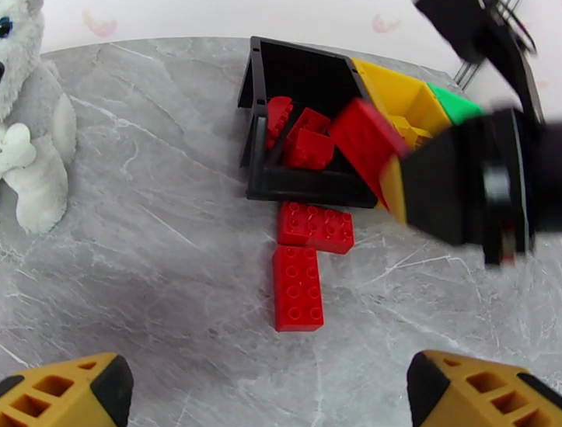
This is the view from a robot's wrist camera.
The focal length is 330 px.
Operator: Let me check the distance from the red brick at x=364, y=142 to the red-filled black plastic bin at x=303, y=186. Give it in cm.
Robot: 8.5
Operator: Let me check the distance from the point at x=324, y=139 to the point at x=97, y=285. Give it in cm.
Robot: 21.5
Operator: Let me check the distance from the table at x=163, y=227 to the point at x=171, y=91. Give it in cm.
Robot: 18.2
